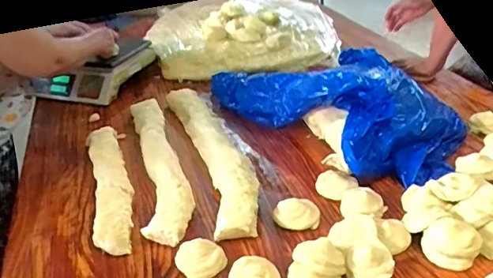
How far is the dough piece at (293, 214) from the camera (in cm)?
88.2
